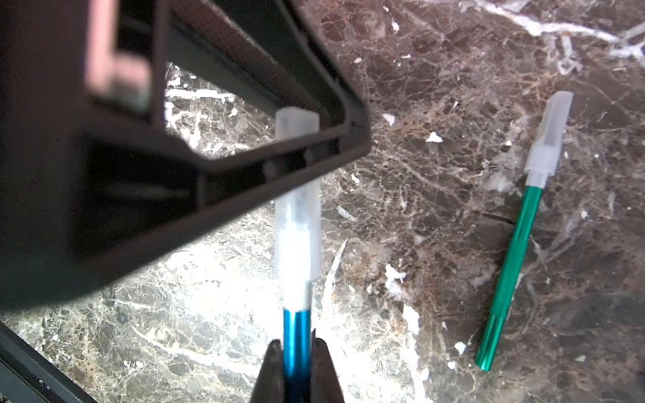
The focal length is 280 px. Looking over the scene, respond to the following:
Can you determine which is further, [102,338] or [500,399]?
[102,338]

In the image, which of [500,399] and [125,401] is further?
[125,401]

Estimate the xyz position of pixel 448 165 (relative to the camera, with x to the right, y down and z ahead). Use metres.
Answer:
(0.073, -0.020, 0.173)

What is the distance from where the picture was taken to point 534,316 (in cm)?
16.5

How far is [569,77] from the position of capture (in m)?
0.167

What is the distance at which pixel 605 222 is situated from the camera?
163mm

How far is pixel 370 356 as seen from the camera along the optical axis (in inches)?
6.85

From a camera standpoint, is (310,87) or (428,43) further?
(428,43)

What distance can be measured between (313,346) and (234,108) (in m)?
0.156

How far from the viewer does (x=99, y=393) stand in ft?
0.640

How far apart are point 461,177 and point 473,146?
0.018 m

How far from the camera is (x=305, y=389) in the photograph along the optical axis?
79 mm

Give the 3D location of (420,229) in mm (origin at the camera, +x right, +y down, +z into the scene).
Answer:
(57, 15, 173)

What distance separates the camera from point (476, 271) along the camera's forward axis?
169 millimetres

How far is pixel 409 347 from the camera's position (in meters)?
0.172

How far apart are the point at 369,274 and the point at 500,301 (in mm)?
68

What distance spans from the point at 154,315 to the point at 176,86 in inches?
6.20

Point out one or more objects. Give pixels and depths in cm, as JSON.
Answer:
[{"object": "blue knife", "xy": [295, 325], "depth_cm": 7.9}]
